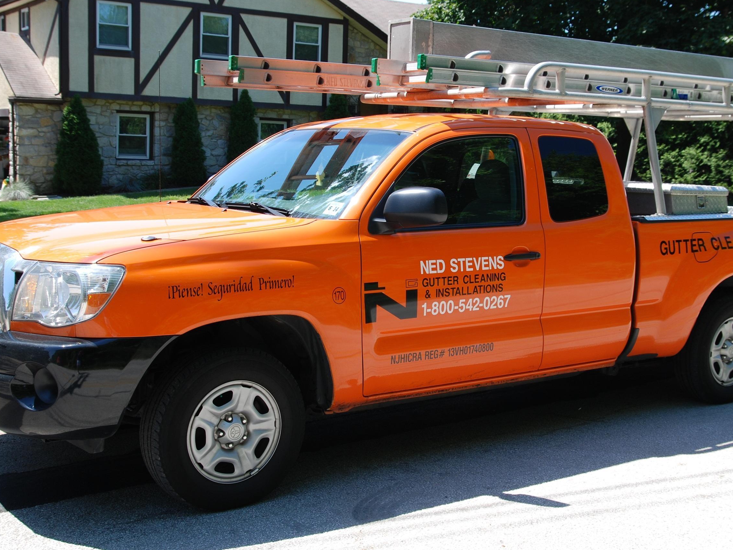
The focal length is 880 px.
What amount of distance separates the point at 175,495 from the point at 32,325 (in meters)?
1.03

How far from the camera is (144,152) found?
25.4 metres

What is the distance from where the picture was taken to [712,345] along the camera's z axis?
6.12 metres

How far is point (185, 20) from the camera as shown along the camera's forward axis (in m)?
24.9

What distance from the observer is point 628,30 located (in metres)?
20.2

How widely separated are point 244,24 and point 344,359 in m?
22.8

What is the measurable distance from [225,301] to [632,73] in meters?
3.37

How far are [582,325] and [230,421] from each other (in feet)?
7.56

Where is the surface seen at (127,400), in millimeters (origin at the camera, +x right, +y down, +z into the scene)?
(-1074, 566, 4012)

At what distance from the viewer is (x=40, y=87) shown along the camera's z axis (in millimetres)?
23877

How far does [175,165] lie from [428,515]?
21.9 metres

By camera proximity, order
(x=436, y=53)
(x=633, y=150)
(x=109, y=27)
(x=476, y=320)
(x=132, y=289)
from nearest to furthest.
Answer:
(x=132, y=289), (x=476, y=320), (x=436, y=53), (x=633, y=150), (x=109, y=27)

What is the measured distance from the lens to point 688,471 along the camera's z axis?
494cm

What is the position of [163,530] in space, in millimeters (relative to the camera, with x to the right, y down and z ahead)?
(-944, 1190, 4145)

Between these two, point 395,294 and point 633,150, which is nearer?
point 395,294

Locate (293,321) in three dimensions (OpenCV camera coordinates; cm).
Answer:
(-36, 23, 442)

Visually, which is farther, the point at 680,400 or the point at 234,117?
the point at 234,117

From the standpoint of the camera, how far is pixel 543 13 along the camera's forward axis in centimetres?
2189

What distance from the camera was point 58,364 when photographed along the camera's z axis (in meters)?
3.86

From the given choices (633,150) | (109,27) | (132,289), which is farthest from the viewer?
(109,27)

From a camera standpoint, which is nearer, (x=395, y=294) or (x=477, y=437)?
(x=395, y=294)

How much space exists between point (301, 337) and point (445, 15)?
21000 millimetres

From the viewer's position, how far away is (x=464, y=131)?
5.03 meters
